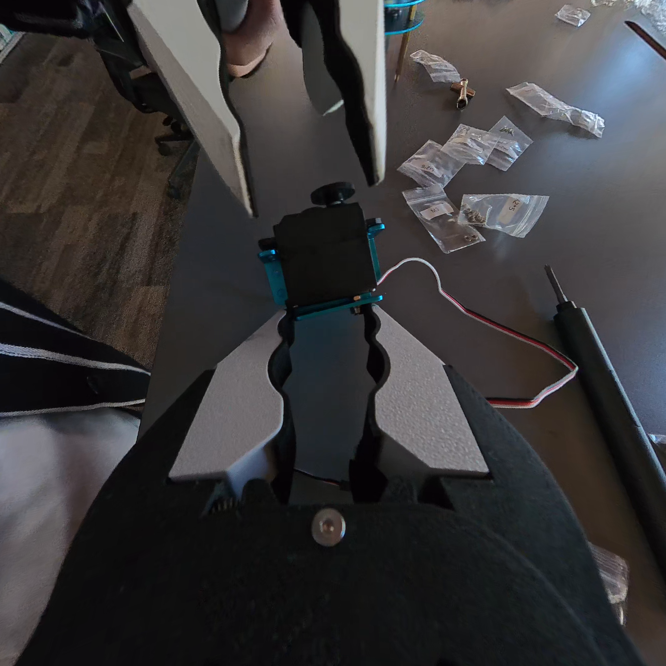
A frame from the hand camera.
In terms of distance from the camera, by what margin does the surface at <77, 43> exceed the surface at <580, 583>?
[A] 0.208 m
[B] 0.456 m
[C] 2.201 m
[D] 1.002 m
C

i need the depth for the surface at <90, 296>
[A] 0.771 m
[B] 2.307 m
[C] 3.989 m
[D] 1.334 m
D

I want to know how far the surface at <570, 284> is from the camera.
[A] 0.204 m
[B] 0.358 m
A

